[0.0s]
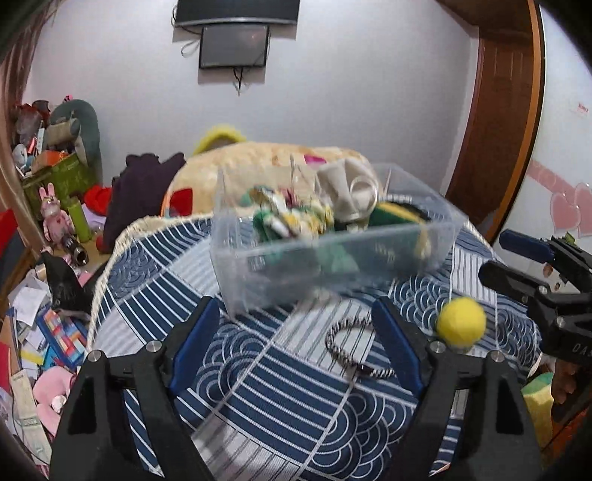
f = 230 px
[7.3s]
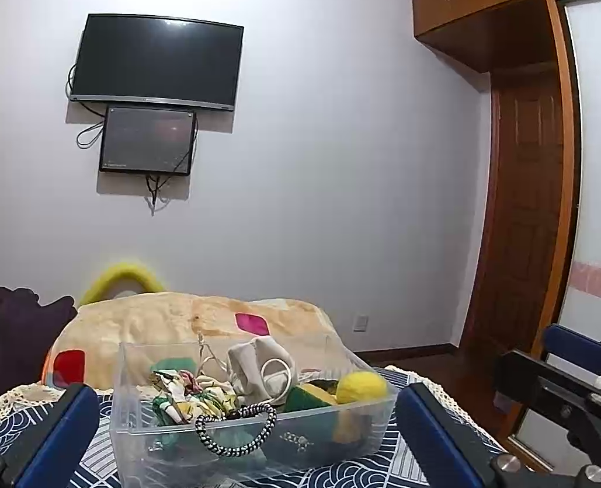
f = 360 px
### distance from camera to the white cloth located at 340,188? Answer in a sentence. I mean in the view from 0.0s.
The camera is separated from the white cloth located at 340,188 by 24.5 centimeters.

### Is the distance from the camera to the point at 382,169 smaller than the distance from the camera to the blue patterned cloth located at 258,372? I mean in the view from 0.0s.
No

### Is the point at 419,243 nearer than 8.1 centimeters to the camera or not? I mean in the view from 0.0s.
No

